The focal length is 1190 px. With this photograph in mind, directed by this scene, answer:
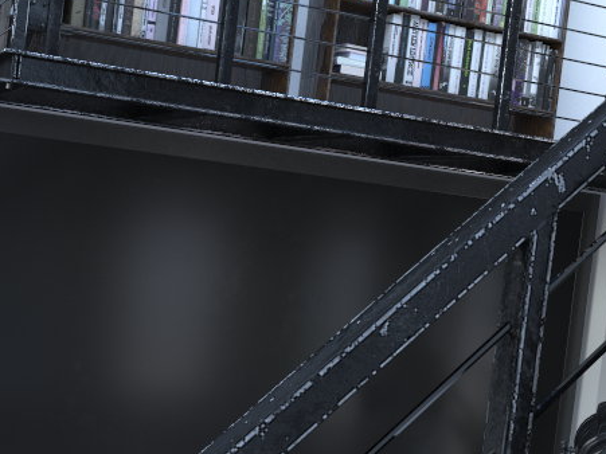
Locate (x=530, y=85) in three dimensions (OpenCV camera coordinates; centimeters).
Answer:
(94, -58, 490)

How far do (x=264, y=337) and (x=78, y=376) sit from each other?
0.77m

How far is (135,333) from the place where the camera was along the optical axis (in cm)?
469

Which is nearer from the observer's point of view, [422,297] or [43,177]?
[422,297]

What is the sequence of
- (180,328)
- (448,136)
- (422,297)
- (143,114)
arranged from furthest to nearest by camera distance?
(180,328) → (143,114) → (448,136) → (422,297)

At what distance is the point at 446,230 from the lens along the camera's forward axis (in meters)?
5.20

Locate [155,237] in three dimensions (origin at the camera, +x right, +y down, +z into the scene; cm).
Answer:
(-58, 4, 470)

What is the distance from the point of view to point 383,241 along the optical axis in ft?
16.7

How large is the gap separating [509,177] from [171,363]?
5.39 feet

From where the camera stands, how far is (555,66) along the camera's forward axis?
16.2 feet

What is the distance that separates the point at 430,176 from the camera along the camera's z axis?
5157 millimetres

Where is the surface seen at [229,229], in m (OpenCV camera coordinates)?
(-0.30, 0.01, 4.82)

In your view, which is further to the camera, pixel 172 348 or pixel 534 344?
pixel 172 348

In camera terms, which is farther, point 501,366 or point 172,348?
point 172,348

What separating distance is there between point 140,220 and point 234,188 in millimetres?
407

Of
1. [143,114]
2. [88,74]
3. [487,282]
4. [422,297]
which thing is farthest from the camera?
[487,282]

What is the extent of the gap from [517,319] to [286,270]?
4006 millimetres

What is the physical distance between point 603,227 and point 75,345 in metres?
2.50

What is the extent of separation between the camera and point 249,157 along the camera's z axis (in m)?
4.83

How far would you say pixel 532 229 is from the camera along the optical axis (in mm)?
921

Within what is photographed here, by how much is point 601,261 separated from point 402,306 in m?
4.81

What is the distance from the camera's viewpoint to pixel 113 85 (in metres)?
3.56

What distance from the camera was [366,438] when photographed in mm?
5103
